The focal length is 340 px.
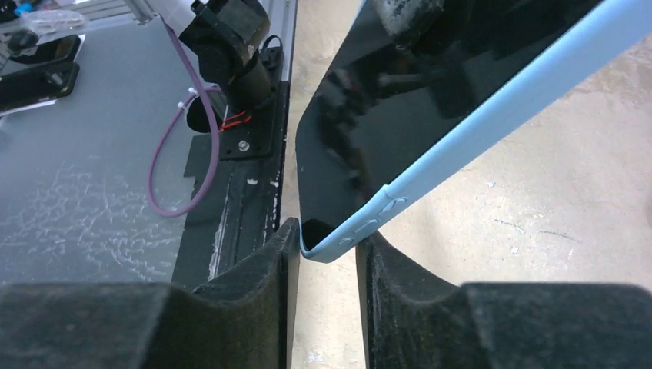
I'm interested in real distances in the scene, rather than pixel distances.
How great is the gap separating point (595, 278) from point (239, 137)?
398mm

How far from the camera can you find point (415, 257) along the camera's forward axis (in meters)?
0.320

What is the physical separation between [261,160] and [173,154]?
127mm

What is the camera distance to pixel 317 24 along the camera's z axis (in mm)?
530

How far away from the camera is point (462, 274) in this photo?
304 millimetres

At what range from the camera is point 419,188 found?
89mm

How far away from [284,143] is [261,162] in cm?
4.0

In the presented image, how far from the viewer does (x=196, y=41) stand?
0.342 meters

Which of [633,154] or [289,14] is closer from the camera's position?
[633,154]

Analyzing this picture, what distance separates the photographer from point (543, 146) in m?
0.348

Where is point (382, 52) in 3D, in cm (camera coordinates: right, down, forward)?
(1.6, -4.3, 10.5)

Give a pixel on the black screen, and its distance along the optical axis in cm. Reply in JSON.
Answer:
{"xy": [384, 116], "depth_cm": 9.9}

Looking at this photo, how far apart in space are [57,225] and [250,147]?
0.270m

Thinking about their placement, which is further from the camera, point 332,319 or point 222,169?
point 222,169

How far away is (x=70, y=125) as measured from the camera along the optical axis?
0.518 metres

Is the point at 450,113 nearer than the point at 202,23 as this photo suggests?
Yes

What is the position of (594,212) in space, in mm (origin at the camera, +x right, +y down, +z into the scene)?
(243, 21, 306)

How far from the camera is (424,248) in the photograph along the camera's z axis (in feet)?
1.058
